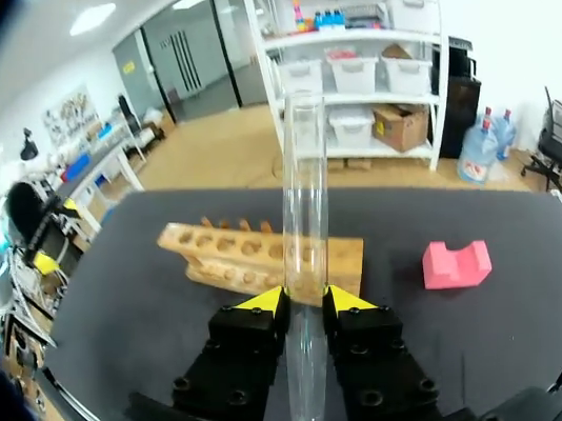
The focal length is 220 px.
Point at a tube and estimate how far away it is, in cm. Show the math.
Position in the image: (305, 215)
Opposite edges: (284, 264), (326, 264)
Apparent size = 326 − 284 = 42 px
True size ≈ 1.9 cm
Depth = focal length × true size ÷ apparent size = 220 × 1.9 ÷ 42 = 10.0 cm
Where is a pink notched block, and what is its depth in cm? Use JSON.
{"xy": [460, 267], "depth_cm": 21.8}
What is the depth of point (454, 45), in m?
1.077
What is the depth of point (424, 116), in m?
1.312
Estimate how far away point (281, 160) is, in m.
1.909
